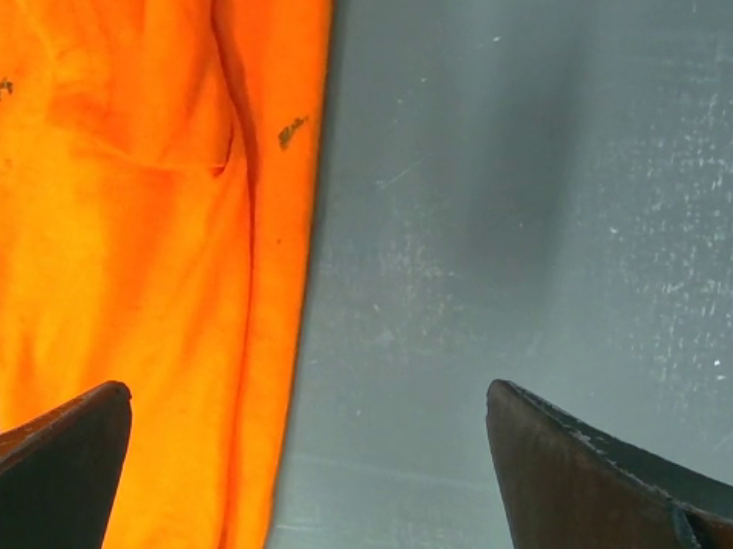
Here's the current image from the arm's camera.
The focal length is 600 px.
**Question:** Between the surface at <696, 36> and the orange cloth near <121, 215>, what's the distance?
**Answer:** Roughly 18.3 cm.

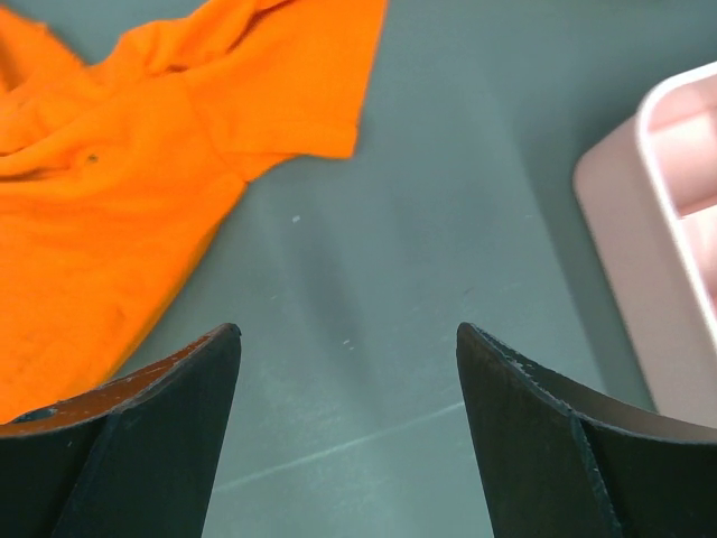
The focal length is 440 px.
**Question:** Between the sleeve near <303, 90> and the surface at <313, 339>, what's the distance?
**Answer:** Roughly 15.9 cm.

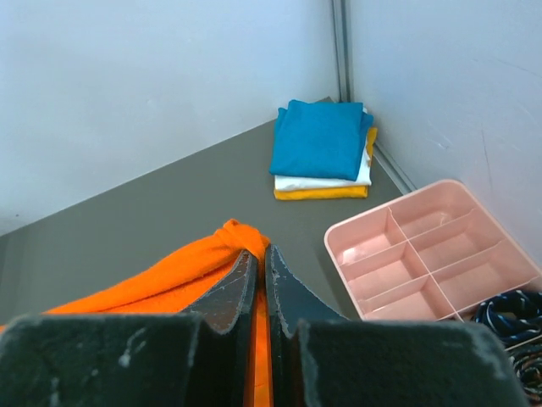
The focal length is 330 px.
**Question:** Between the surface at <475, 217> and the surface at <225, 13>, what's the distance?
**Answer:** Roughly 55.8 cm.

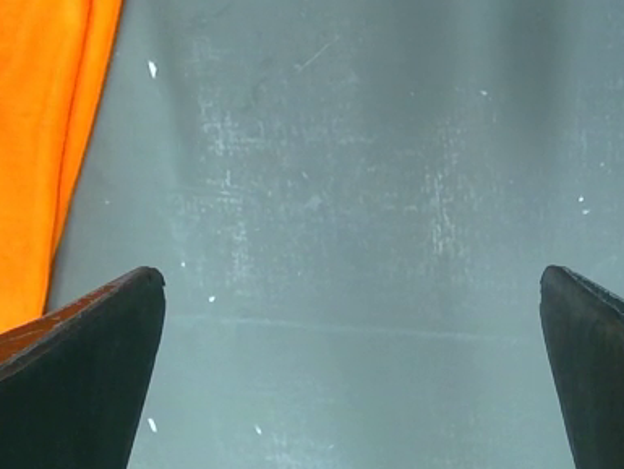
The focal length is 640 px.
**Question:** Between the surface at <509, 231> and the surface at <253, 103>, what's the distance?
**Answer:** Roughly 11.5 cm.

